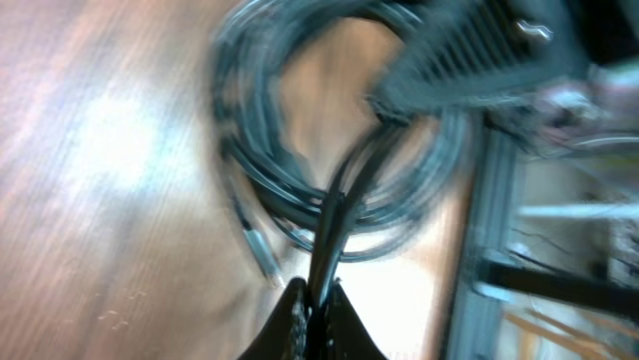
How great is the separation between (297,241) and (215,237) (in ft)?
0.21

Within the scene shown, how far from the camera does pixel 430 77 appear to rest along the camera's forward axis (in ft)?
0.42

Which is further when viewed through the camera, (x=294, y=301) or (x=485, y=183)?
(x=485, y=183)

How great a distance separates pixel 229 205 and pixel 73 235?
0.327 feet

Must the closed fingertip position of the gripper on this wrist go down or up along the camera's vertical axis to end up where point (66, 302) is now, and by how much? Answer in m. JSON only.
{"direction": "down", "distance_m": 0.043}

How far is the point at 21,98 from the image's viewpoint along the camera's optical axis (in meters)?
0.20

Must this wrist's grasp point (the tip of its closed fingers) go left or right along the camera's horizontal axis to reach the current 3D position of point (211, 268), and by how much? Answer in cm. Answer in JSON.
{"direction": "left", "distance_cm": 8.0}

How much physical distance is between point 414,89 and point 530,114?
318 millimetres

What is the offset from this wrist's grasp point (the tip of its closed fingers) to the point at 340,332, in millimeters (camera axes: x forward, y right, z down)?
(-32, 5, -4)

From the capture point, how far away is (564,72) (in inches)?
4.88

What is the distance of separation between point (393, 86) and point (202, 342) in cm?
21.9

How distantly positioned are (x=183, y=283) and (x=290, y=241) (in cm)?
8.4

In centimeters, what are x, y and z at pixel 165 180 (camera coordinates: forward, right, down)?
(23.2, -11.1, 0.0)

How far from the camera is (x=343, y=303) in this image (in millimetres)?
75

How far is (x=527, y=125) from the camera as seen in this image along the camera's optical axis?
1.194 ft

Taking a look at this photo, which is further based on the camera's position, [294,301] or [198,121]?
[198,121]

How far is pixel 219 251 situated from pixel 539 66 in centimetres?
22.2

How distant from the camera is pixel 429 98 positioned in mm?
127

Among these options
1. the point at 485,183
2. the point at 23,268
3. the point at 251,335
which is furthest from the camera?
the point at 485,183

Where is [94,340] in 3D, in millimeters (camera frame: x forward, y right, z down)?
(207, -146, 103)

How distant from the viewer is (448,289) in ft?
1.08

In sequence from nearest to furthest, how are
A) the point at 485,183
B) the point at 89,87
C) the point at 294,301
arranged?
1. the point at 294,301
2. the point at 89,87
3. the point at 485,183

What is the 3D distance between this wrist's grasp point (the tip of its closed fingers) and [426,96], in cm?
8.5

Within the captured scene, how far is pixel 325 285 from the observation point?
8.6 centimetres

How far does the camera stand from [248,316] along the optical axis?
0.25 m

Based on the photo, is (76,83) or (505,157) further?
(505,157)

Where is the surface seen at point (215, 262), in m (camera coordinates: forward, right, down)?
(0.241, -0.079, 0.061)
